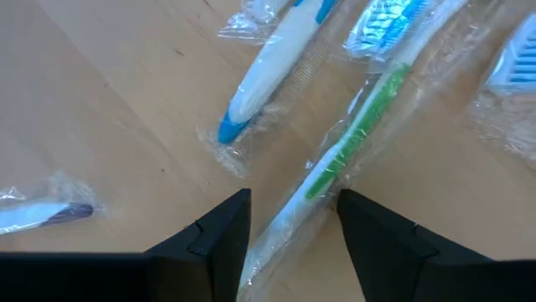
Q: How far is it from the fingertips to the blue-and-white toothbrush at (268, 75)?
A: about 50 millimeters
